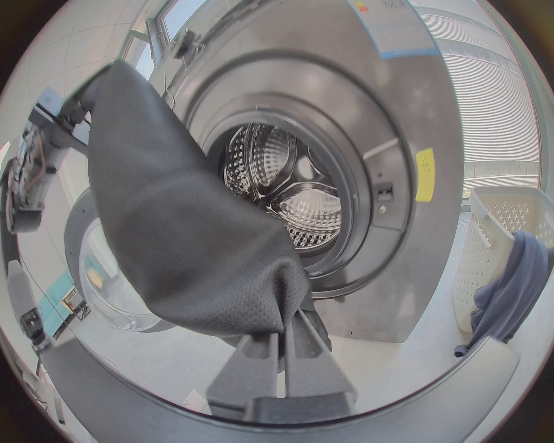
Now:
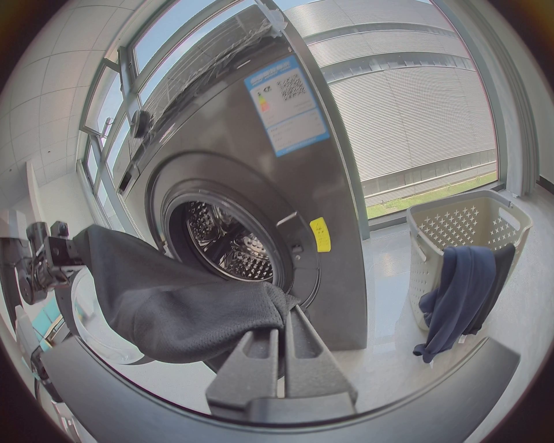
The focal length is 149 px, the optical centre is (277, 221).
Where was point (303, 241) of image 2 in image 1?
[396, 185]
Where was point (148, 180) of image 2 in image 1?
[184, 108]
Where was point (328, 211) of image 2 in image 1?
[439, 143]
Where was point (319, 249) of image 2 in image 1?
[418, 197]
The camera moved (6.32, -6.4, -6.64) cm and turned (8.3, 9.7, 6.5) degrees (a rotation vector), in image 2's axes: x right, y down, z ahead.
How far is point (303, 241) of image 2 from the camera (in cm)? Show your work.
Match in image 1: (396, 185)
Lens distortion: too large to triangulate
Depth by eye ~ 22.5 cm
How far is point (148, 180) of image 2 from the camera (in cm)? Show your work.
Match in image 1: (184, 108)
Lens distortion: too large to triangulate
Depth by eye ~ 26.4 cm
